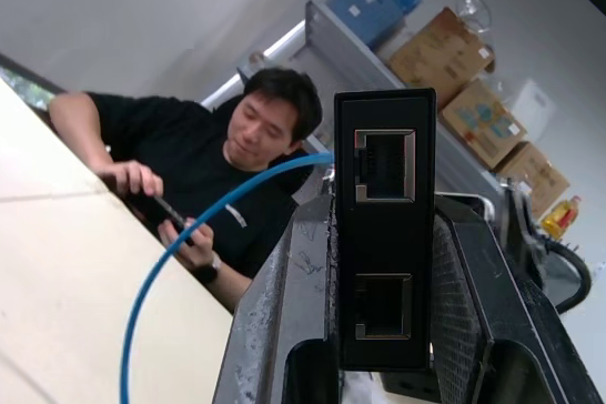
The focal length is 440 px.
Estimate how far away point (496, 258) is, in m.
0.071
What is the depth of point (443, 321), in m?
0.077
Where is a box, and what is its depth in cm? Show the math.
Position in the image: (383, 228)
Edges: (385, 91), (385, 370)
Apparent size = 370 - 91 = 279 px
Physical size ≈ 5.7 cm
Distance = focal length · physical size / apparent size = 440 · 5.7 / 279 = 9.0 cm
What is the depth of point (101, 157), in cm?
78.3
